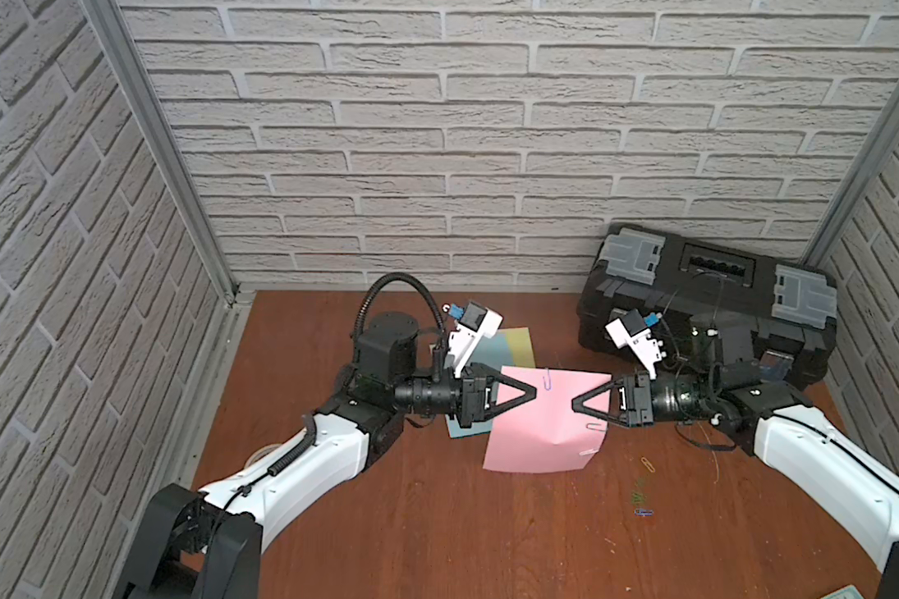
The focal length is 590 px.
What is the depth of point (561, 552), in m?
0.889
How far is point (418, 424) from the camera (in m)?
0.750
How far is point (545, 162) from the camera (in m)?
1.052
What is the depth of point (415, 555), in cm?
88.6
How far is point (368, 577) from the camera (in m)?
0.861
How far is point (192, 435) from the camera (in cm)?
103.7
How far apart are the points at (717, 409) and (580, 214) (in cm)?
58.9
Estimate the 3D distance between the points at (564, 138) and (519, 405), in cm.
51.1
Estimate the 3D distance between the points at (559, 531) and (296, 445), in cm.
49.0
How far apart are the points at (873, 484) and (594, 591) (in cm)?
45.9
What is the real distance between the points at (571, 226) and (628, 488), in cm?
50.7
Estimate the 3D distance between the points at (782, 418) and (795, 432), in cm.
1.8
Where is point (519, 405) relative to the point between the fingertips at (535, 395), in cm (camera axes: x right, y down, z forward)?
-2.1, 1.3, 0.0
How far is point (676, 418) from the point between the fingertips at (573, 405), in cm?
12.9
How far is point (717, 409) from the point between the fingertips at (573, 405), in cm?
18.8
